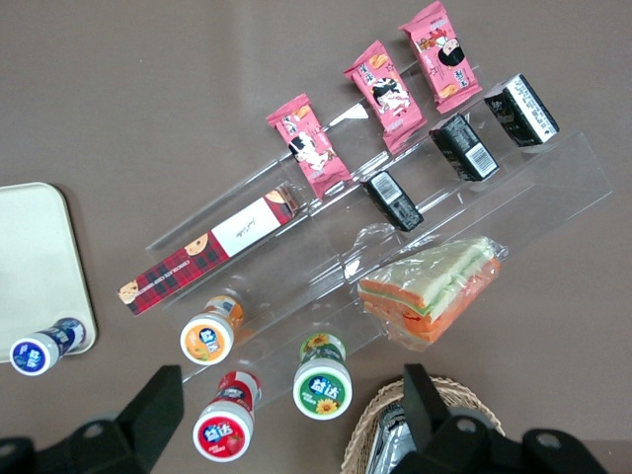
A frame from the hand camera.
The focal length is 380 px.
Suppose the gripper grabbed at its current spot and missed the sandwich; from the camera's view, was the miss to the right or left of the sandwich? -> Left.
If this photo were rotated 90 degrees counterclockwise, would the red tartan box at (209,251) end up nearer the top or bottom? -> Bottom.
If I crop the image to keep only what lies right of the gripper, will the sandwich still be in the crop? -> Yes.
